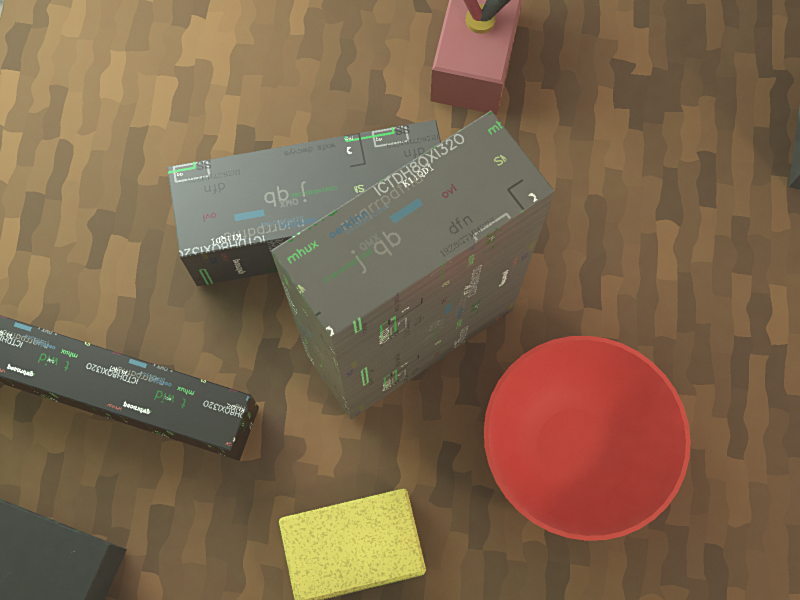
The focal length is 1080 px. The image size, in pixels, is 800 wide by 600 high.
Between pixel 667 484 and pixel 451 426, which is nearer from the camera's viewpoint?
pixel 667 484

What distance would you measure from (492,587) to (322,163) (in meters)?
0.315

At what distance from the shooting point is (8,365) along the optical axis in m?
0.737

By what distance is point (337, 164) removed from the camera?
0.756 meters

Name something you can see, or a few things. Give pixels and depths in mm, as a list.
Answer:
- sponge (352, 546): 720 mm

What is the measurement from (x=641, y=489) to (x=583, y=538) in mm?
66

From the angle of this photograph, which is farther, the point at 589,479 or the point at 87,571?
the point at 589,479

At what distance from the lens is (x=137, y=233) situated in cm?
81.2

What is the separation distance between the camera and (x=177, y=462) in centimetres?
76.2

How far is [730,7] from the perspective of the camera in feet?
2.848

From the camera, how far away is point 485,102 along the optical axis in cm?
82.3

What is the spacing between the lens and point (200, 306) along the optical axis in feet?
2.610

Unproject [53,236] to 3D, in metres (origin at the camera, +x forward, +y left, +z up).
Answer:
(0.812, 0.260, 0.048)

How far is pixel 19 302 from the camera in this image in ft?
2.613

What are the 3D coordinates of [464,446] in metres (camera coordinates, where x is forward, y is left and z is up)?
(0.765, -0.046, -0.104)

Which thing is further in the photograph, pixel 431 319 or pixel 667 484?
pixel 667 484

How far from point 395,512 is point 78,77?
0.423 meters

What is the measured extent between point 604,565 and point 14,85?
57.4 cm
